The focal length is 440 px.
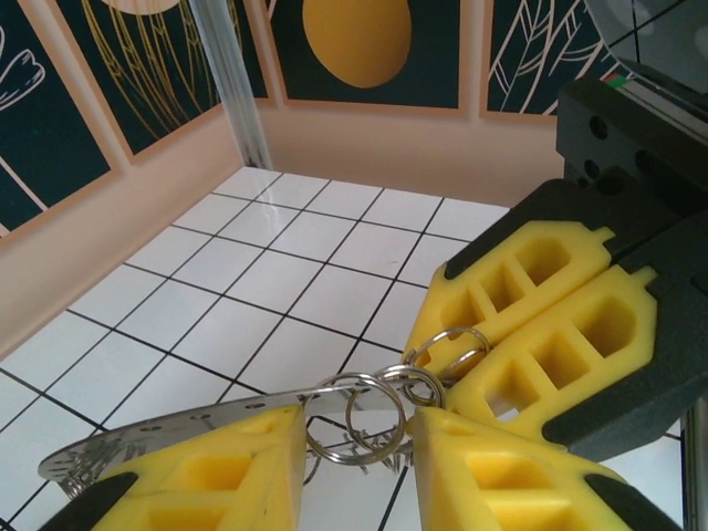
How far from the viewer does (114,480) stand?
6.3 cm

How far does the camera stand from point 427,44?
1.991 feet

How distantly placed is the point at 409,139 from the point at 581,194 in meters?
0.637

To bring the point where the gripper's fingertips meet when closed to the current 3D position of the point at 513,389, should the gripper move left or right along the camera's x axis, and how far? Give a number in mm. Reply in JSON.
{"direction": "right", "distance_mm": 37}

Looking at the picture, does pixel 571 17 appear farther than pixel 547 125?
No

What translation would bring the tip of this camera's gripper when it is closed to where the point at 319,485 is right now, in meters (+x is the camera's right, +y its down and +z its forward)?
(-0.029, 0.150, 0.276)

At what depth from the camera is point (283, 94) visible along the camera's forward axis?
774mm

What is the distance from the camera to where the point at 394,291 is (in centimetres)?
53.1

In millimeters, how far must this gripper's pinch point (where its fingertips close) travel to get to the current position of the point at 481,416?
27

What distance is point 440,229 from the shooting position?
60.9 cm

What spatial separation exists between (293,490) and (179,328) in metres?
0.498

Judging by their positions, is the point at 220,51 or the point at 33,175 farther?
the point at 220,51

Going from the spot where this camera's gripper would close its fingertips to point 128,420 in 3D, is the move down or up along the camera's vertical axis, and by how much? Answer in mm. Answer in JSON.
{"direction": "down", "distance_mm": 122}

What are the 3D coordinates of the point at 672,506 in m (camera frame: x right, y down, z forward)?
(0.237, 0.176, 0.322)

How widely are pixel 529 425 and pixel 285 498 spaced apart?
0.052m

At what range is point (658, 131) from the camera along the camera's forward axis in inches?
3.90

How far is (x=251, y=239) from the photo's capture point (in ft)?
2.144

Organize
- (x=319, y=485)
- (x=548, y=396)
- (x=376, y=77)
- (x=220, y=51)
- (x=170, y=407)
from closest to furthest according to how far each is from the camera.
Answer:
(x=548, y=396)
(x=319, y=485)
(x=170, y=407)
(x=376, y=77)
(x=220, y=51)

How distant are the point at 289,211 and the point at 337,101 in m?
0.207

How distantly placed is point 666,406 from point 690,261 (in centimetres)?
2.9

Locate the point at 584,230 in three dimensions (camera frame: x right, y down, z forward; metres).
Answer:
(0.053, -0.008, 0.099)

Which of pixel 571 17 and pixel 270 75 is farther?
pixel 270 75

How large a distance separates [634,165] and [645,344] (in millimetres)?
45

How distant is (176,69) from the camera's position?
0.702 metres

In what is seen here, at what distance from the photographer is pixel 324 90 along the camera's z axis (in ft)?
2.397

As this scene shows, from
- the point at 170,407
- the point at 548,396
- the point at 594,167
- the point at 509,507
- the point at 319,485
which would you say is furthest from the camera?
the point at 170,407

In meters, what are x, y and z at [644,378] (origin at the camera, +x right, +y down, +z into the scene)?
(0.055, 0.021, 0.081)
